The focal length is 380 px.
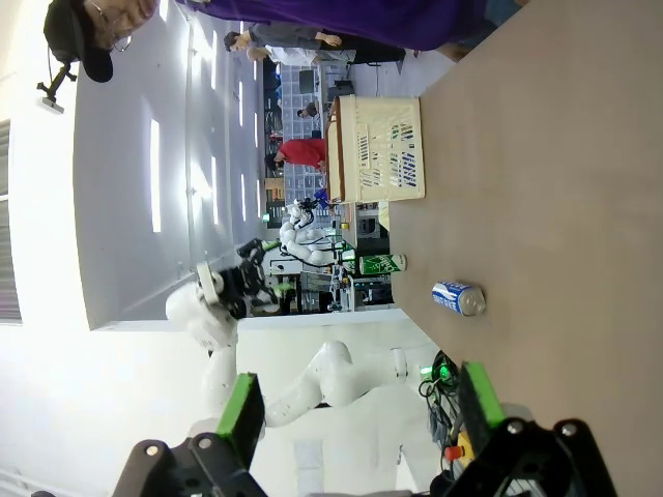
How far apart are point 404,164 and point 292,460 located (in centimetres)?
135.0

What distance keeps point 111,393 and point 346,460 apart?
3.792 feet

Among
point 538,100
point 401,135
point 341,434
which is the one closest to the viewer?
point 538,100

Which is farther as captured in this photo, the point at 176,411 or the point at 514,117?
the point at 176,411

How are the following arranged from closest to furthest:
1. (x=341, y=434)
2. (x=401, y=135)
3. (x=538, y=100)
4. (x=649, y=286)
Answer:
1. (x=649, y=286)
2. (x=538, y=100)
3. (x=401, y=135)
4. (x=341, y=434)

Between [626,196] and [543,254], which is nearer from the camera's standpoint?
[626,196]

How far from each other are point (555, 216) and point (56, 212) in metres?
2.393

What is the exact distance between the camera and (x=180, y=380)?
1.549 m

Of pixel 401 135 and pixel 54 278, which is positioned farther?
pixel 54 278

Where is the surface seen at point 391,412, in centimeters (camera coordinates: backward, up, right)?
(-152.4, -65.8, 28.8)

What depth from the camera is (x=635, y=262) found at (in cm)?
26.9

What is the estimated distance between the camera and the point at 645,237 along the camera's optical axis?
0.252 meters

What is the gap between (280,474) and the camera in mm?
1517

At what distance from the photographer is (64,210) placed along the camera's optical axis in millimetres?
1857

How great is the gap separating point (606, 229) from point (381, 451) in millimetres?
1502

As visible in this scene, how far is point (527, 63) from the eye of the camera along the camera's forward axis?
0.417 meters

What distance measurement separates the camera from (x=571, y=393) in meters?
0.378

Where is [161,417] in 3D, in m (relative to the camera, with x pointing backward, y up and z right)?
(-1.547, -0.736, -0.761)

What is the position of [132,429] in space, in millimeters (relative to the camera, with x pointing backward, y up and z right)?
(-1545, -822, -934)

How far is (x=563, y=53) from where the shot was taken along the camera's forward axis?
33.2 cm

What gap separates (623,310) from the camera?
289 mm

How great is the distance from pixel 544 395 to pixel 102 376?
5.951 ft

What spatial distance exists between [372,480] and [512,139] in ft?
5.162
